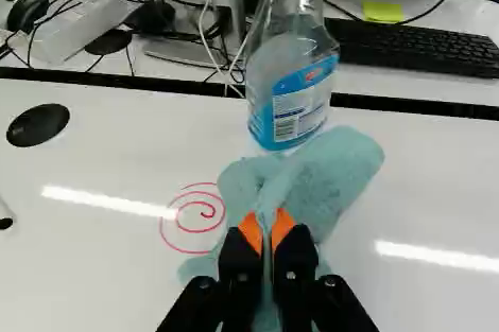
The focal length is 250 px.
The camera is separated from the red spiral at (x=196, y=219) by 28.4 cm.
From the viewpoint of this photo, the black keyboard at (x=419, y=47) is 40.7 cm away.
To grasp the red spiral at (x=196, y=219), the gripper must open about 6.4 cm.
